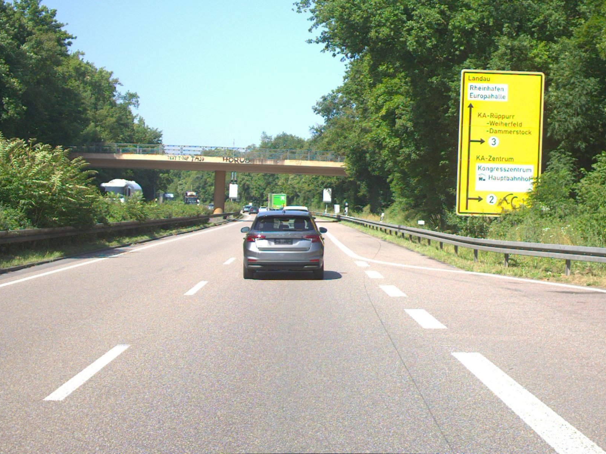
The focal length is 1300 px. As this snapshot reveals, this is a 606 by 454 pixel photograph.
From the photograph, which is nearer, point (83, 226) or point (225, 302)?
point (225, 302)

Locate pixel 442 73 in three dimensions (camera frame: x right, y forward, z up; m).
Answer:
(5.85, 54.30, 6.39)

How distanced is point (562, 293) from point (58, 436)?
1556 centimetres

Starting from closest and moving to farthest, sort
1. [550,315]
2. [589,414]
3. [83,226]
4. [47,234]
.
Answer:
[589,414], [550,315], [47,234], [83,226]

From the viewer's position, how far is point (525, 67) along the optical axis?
48.7 meters

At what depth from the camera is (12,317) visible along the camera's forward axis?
17218 mm

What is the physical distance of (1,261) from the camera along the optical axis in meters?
28.8

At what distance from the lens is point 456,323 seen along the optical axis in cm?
1716

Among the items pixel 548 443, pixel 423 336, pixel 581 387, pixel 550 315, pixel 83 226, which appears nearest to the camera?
pixel 548 443

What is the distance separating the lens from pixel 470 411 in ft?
32.0

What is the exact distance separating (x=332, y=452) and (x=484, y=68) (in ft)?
141

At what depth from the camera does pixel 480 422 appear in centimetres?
925

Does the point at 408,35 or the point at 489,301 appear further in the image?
the point at 408,35

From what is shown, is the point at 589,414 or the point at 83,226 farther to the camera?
the point at 83,226

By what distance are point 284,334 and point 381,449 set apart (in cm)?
725

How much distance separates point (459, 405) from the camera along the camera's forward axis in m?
10.1

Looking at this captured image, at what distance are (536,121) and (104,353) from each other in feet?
117

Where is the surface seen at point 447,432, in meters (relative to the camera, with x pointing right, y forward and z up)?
(0.98, 8.86, -1.39)

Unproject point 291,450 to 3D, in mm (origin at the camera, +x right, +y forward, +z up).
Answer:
(-70, 8074, -1381)

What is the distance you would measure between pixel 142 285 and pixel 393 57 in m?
34.5

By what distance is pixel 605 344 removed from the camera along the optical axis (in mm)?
14725

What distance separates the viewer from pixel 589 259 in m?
27.6

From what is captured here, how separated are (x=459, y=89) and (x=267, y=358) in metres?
42.0
